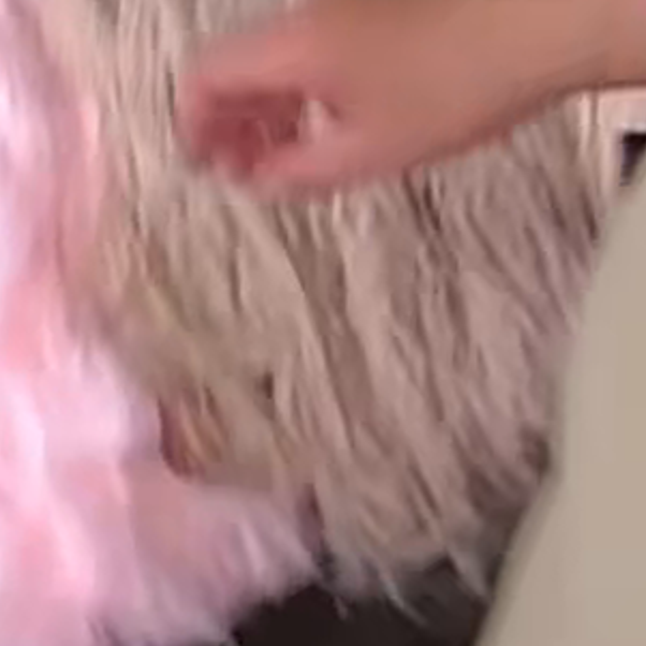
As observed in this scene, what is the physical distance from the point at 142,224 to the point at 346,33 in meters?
0.196

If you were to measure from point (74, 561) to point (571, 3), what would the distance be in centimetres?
28.8

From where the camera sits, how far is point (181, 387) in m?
0.707

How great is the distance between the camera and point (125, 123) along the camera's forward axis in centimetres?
75.9

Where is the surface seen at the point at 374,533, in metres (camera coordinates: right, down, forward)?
(0.022, 0.089, 0.721)

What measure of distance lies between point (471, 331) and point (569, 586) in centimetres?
26.0

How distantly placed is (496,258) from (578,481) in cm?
26.4

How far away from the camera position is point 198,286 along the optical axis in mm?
723

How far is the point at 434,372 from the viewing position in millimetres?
698

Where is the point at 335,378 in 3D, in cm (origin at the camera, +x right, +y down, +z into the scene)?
(0.5, 2.3, 70.3)

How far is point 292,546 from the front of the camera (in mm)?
709

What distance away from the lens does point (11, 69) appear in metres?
0.767

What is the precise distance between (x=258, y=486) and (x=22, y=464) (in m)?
0.105

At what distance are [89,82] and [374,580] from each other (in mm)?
260

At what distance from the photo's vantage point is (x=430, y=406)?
68.6 centimetres

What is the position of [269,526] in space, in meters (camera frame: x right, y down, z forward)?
(-0.022, 0.084, 0.700)

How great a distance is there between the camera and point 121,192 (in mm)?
751

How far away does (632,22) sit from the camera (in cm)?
52.1
